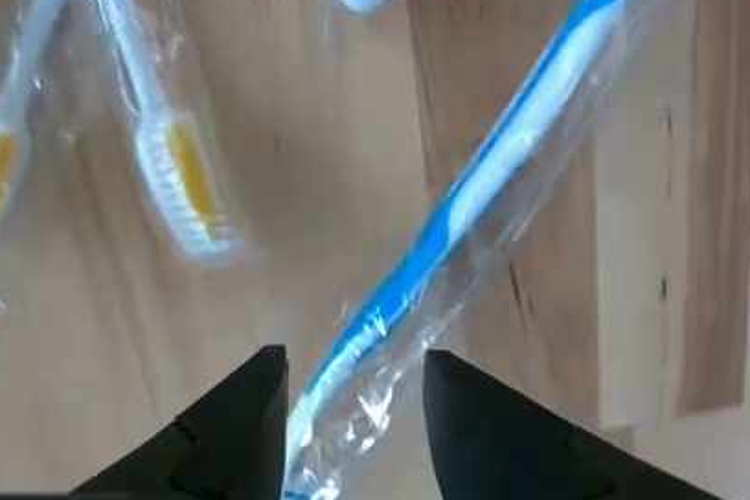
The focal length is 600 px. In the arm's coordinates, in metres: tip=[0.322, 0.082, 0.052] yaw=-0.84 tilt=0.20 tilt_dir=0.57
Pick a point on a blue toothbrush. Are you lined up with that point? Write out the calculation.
Blue toothbrush: pixel (488, 166)
Where the gripper would land: (341, 330)
Offset right in the picture: about 0.036 m
Offset up in the picture: about 0.042 m
Picture right, in the arm's axes = (cos(yaw), sin(yaw)) = (cos(-0.84), sin(-0.84)) = (0.667, -0.745)
Picture up, in the arm's axes = (-sin(yaw), cos(yaw)) = (0.745, 0.667)
Move = offset right * picture right + offset up * picture up = 0.036 * (0.667, -0.745) + 0.042 * (0.745, 0.667) = (0.055, 0.001) m
New position = tip + move = (0.322, 0.082) + (0.055, 0.001) = (0.377, 0.083) m
Length of the move = sqrt(0.055^2 + 0.001^2) = 0.055 m
Lined up (within 0.02 m)? 0.055 >= 0.02, so no
